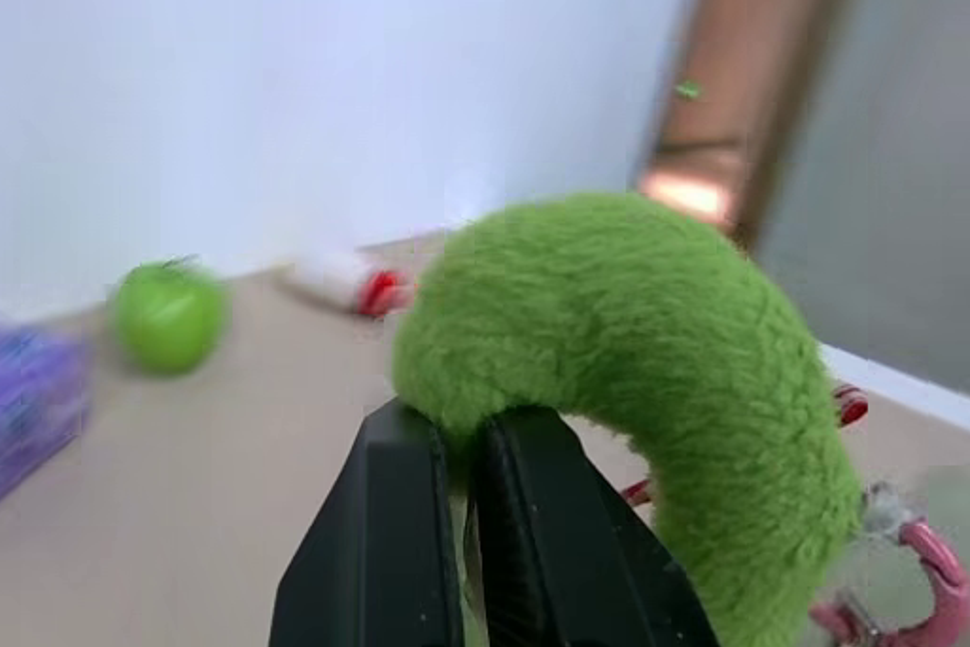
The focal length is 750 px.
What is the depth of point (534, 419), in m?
0.081
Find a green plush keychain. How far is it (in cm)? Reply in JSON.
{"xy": [649, 375], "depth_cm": 8.7}
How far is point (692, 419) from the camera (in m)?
0.087
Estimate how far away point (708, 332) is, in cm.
8.4
